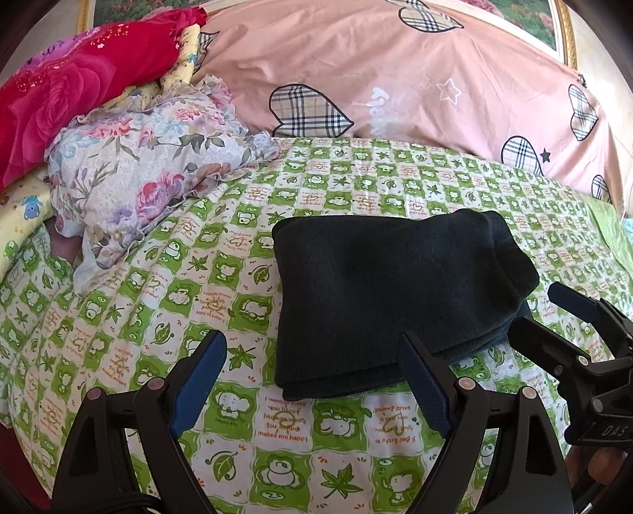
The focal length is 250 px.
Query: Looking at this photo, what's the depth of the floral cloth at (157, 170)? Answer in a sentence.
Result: The floral cloth at (157, 170) has a depth from the camera of 300 millimeters.
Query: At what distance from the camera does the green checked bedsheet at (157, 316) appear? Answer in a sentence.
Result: The distance from the camera to the green checked bedsheet at (157, 316) comes out to 200 millimeters.
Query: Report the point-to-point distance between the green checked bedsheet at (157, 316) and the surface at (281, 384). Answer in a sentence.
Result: Between the green checked bedsheet at (157, 316) and the surface at (281, 384), the distance is 149 millimeters.
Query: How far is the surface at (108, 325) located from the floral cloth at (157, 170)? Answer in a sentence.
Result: As the crow flies, the surface at (108, 325) to the floral cloth at (157, 170) is 239 millimeters.
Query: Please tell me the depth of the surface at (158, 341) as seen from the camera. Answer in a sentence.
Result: As far as I can tell, the surface at (158, 341) is 183 millimeters from the camera.
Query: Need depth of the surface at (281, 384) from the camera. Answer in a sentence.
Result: In this image, the depth of the surface at (281, 384) is roughly 140 millimeters.
